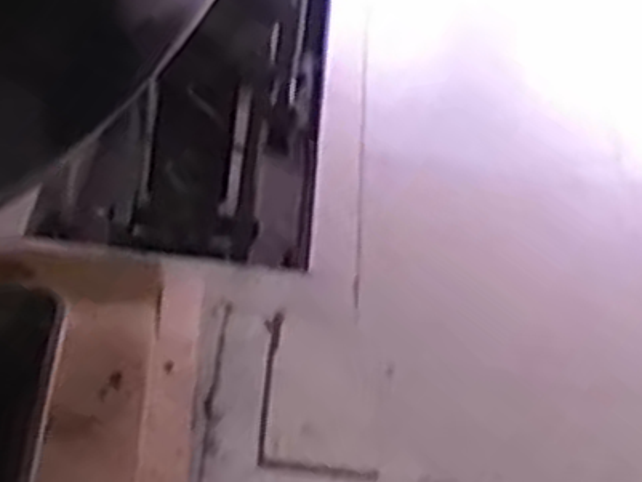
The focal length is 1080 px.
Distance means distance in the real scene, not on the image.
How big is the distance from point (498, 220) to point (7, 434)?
1.031 m

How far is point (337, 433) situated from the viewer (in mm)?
1810

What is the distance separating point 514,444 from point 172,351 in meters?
0.602

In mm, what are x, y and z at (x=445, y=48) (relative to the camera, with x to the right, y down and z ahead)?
(295, -454, 2547)

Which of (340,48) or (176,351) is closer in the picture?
(176,351)

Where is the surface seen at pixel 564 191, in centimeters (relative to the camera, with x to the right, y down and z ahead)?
(48.9, -10.1, 220.1)

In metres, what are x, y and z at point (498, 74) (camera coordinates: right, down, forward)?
(0.409, -0.384, 2.497)

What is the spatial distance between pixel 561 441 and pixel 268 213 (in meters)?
0.865

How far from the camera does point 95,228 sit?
7.658 feet

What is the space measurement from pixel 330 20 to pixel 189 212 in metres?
0.651

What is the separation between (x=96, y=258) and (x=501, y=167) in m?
0.848

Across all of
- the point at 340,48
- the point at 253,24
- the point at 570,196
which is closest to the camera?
the point at 253,24

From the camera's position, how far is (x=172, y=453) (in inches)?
66.69

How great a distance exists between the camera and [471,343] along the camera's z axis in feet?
6.523

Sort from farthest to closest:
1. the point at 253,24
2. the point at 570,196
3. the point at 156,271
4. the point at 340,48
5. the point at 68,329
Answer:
1. the point at 340,48
2. the point at 570,196
3. the point at 156,271
4. the point at 68,329
5. the point at 253,24

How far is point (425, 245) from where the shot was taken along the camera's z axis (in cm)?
211.5

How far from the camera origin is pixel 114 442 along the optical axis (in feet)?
5.467

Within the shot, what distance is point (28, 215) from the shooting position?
84.40 inches

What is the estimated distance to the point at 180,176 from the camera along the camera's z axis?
91.73 inches

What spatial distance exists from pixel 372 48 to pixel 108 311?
982 millimetres

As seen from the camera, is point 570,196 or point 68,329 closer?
point 68,329

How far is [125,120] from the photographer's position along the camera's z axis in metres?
2.209
